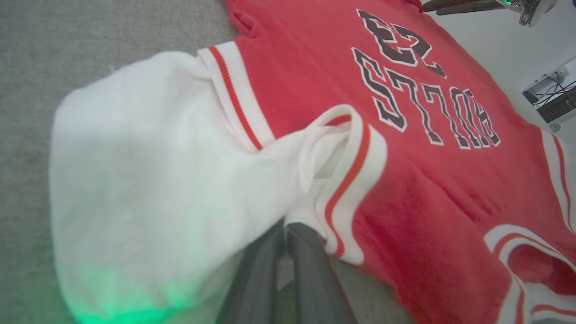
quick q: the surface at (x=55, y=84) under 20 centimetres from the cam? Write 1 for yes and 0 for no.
1

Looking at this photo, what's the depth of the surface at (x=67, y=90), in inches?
3.3 inches or so.

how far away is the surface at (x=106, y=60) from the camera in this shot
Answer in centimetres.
The camera is 9.4 centimetres from the surface at (x=106, y=60).

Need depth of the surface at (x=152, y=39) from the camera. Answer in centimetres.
Maybe 10.6 centimetres.

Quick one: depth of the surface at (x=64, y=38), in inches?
About 3.7 inches from the camera.

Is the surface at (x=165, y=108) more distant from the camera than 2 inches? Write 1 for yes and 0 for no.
1

